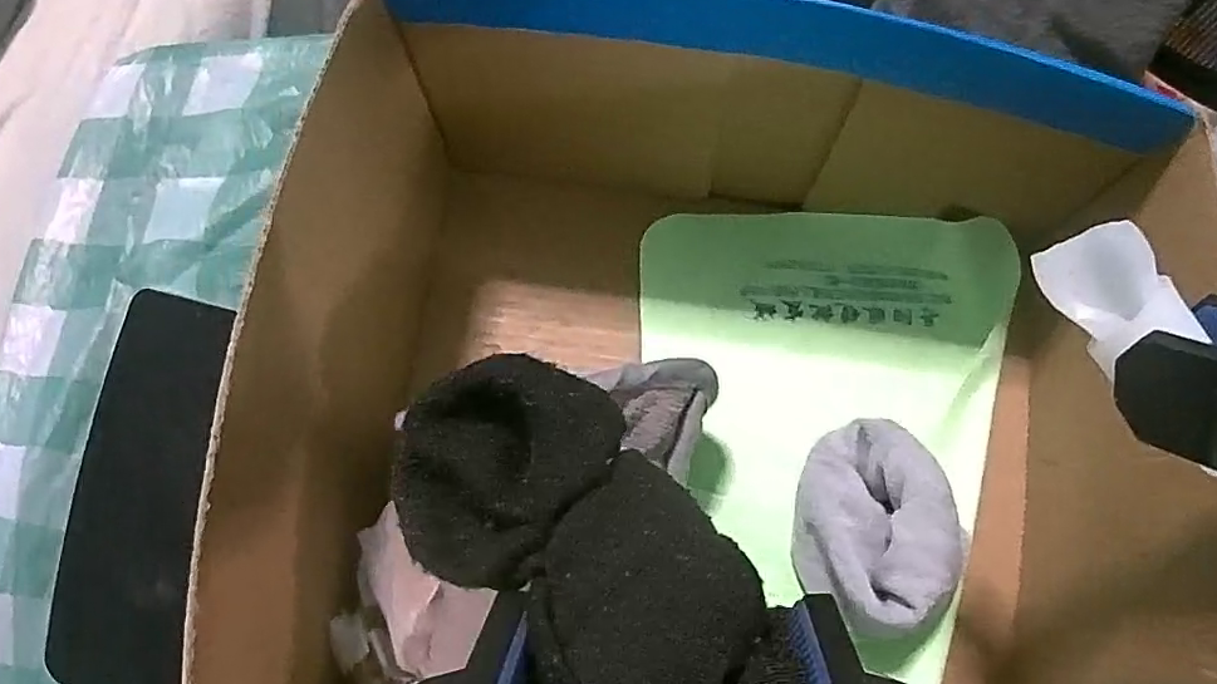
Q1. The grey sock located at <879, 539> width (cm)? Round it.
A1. approximately 5 centimetres

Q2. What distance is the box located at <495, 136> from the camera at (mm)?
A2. approximately 237 millimetres

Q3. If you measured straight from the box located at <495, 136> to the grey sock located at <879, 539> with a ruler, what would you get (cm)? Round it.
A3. approximately 17 centimetres

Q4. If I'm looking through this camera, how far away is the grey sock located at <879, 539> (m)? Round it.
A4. approximately 0.21 metres

